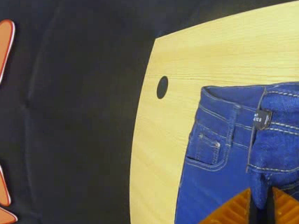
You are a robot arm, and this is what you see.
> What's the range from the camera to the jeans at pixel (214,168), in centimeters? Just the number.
27.8
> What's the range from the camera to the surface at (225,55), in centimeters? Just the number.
31.6
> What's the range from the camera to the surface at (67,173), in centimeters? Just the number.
57.1
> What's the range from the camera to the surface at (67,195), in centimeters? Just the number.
57.8
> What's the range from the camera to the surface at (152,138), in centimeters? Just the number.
51.3
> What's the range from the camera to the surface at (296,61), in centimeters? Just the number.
19.8
